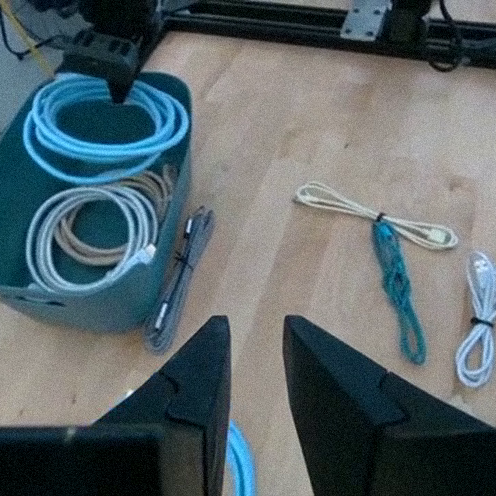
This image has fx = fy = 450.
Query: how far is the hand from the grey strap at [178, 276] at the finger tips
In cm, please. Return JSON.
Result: {"result_cm": 36.2}
